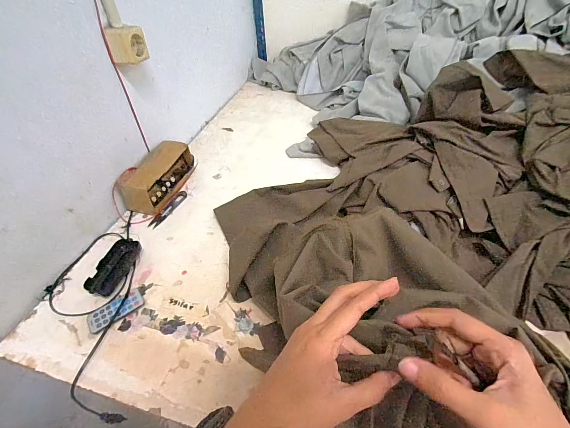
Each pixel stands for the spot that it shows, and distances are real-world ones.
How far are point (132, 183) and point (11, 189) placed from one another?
191 millimetres

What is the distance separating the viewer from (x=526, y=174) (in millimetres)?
534

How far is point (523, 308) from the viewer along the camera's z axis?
17.69 inches

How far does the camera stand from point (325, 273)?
349 millimetres

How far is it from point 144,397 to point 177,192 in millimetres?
416

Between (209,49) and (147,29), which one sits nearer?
(147,29)

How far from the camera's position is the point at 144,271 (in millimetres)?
530

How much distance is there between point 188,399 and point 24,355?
0.265m

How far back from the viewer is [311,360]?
0.216m

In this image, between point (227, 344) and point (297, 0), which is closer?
point (227, 344)

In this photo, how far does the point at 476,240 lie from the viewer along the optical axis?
0.508m

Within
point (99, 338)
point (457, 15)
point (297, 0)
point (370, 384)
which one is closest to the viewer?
point (370, 384)

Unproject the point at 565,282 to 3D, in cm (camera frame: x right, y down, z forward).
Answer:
(43.3, 10.6, 44.7)

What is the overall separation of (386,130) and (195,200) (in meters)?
0.491

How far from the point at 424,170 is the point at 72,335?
0.668 m

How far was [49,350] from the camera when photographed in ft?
1.430

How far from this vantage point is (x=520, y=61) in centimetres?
65.3

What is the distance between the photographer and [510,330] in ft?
0.999

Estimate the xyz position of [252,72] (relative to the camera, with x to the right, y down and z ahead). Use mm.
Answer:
(-125, -541, 1106)

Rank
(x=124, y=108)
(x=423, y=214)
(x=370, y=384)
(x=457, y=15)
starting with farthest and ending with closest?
(x=457, y=15)
(x=124, y=108)
(x=423, y=214)
(x=370, y=384)

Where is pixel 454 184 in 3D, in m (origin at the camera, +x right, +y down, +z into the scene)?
(0.316, -0.054, 0.541)

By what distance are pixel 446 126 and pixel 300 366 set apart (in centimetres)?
58.7

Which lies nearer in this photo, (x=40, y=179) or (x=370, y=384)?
(x=370, y=384)
